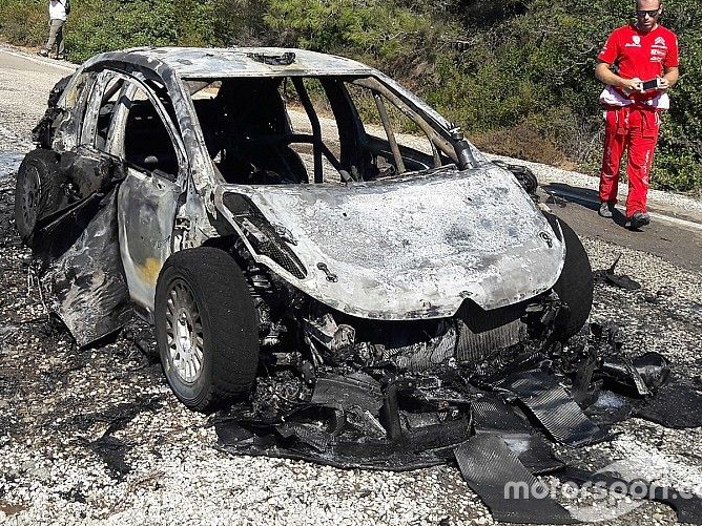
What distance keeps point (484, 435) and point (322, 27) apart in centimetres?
1321

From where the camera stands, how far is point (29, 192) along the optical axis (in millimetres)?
5816

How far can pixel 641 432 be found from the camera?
4.17 metres

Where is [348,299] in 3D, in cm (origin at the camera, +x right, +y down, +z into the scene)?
(-1, 16, 370)

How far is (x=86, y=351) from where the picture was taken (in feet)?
15.9

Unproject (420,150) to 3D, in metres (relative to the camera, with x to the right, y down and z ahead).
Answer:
(0.44, -0.71, 5.51)

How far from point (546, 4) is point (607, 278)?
947 cm

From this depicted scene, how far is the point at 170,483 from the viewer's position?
360cm

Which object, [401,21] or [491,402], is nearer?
[491,402]

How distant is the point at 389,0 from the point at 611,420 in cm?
1309

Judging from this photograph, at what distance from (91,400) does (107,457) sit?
563mm

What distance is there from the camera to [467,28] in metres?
15.8

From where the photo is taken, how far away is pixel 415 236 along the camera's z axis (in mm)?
4119

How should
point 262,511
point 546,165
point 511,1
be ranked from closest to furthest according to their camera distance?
1. point 262,511
2. point 546,165
3. point 511,1

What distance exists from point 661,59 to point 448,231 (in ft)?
15.4

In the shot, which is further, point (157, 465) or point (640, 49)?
point (640, 49)

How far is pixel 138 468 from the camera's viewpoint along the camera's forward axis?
3702 millimetres

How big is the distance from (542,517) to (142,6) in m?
20.5

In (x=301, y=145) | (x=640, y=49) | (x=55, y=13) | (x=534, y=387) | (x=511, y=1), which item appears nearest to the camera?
(x=534, y=387)

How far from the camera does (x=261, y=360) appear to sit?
4018 mm

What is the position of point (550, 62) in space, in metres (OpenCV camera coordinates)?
(3.05, -3.07, 13.40)

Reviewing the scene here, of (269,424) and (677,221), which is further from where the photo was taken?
(677,221)

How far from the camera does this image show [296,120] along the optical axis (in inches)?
219
